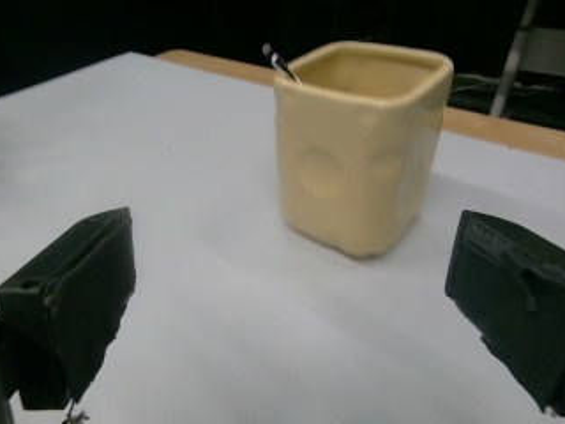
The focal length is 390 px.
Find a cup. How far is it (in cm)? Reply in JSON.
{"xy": [359, 145], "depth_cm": 19.6}
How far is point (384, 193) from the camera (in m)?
0.212
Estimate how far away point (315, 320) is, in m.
0.220
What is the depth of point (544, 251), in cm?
7.1
